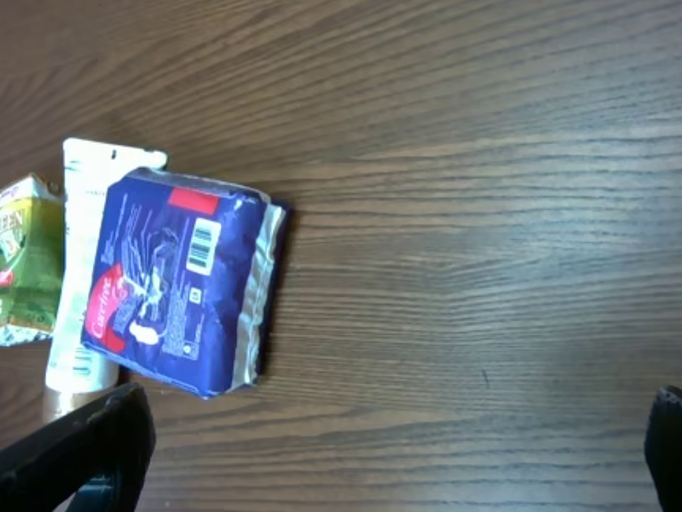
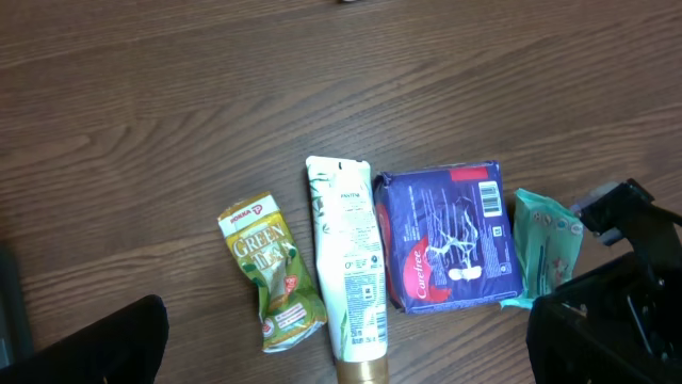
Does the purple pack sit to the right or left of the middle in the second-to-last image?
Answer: Left.
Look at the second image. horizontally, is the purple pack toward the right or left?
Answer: Right.
